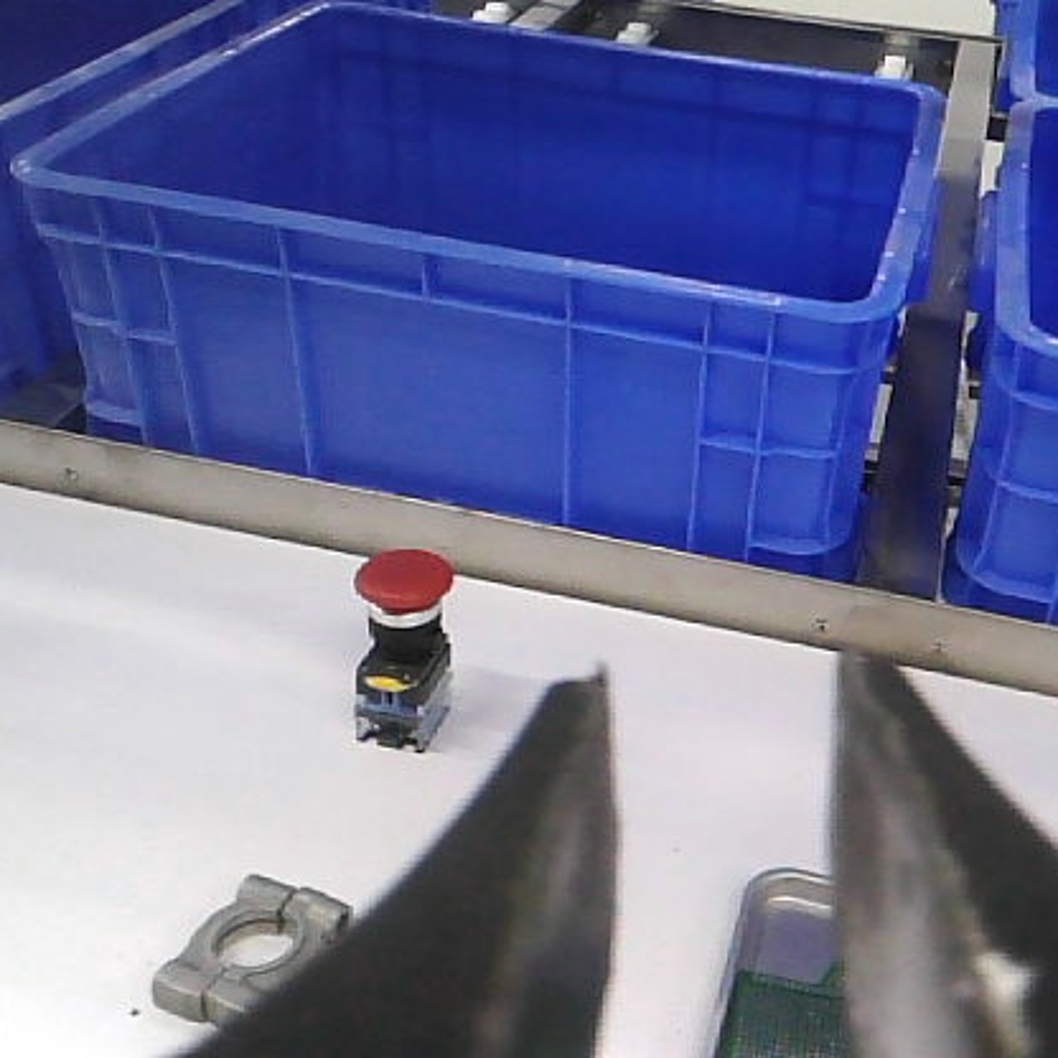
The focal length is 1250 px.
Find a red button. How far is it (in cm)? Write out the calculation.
Location: (398, 581)
Edge pixels: (354, 581), (453, 581)
Span in the image = 453 − 354 = 99 px
Actual span ≈ 3.8 cm
Distance = focal length × actual span ÷ span in the image = 1250 × 3.8 ÷ 99 = 48.0 cm
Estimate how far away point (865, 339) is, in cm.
53.4
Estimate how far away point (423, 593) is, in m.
0.491
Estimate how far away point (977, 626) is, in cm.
58.7
